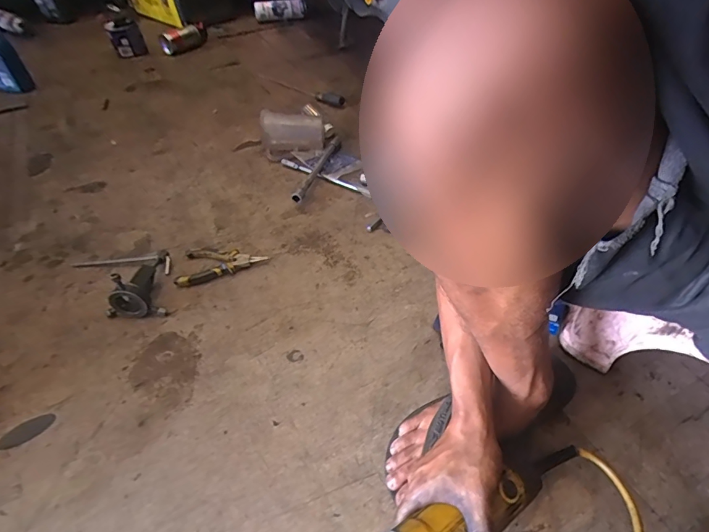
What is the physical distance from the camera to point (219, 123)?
125.9 centimetres

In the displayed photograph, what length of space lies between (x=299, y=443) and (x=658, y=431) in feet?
1.46

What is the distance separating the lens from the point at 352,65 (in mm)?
1448

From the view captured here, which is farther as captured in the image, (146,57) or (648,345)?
(146,57)

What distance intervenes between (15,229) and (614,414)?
1192 millimetres

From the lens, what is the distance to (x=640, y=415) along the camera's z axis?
50.0 cm

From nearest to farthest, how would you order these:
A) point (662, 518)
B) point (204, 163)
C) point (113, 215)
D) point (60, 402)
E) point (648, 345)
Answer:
1. point (662, 518)
2. point (648, 345)
3. point (60, 402)
4. point (113, 215)
5. point (204, 163)

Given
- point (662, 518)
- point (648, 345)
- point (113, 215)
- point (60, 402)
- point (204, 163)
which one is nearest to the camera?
point (662, 518)

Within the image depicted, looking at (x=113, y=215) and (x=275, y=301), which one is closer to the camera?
(x=275, y=301)

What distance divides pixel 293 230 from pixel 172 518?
20.16 inches

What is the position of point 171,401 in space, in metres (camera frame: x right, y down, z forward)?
(-0.244, 0.185, 0.592)

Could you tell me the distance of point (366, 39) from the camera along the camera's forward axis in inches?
61.04

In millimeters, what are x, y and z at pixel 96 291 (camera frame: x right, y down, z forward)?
(-445, 48, 791)

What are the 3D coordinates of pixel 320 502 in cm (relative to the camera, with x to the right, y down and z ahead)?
(-3.7, 26.7, 46.9)

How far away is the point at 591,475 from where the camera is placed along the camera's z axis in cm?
45.2

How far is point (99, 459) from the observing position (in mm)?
545

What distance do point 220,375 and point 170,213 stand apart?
0.46 metres

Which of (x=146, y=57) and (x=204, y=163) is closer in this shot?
(x=204, y=163)

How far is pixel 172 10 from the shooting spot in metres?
1.95

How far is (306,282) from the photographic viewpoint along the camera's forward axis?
0.73 meters

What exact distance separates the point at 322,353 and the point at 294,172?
53.5 cm

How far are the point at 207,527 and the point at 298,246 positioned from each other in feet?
1.54

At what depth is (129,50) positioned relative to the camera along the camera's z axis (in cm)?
193.2
